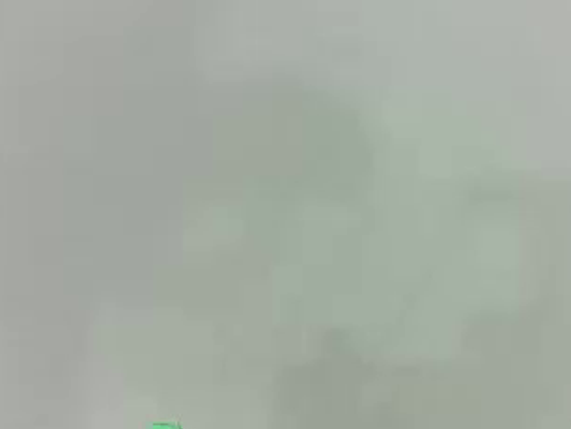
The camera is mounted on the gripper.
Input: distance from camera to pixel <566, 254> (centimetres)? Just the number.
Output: 27.2
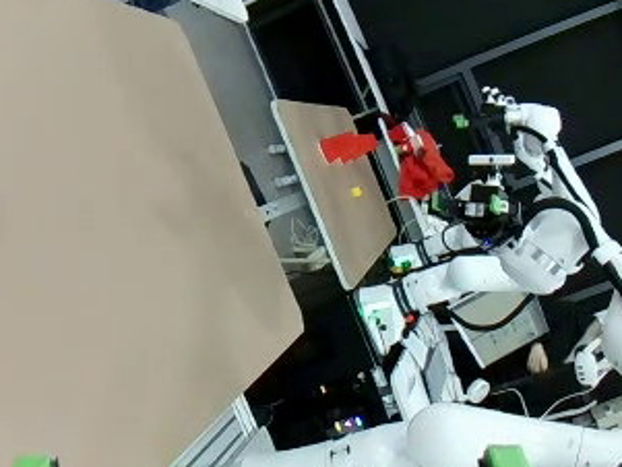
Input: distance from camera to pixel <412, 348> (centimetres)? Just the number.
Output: 241.8
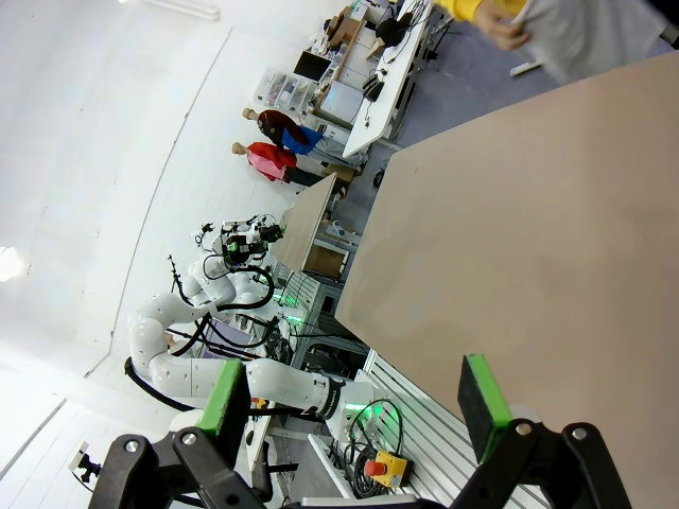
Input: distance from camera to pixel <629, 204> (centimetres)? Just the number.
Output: 39.2
